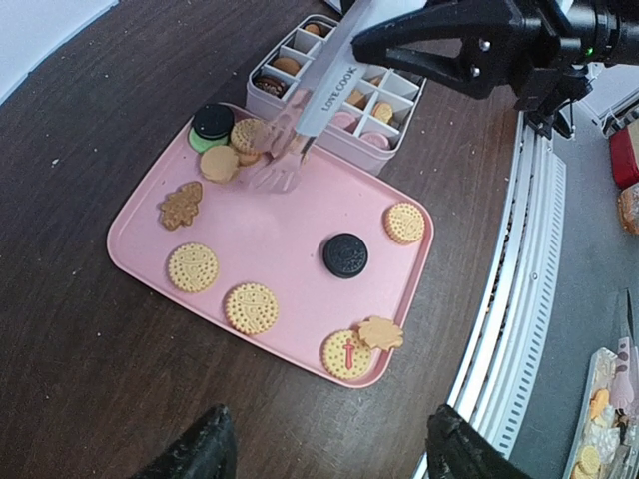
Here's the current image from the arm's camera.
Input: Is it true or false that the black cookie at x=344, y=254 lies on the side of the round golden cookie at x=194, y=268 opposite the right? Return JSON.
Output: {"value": "false"}
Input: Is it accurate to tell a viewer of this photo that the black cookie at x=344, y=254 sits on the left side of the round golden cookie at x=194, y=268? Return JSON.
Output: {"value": "no"}
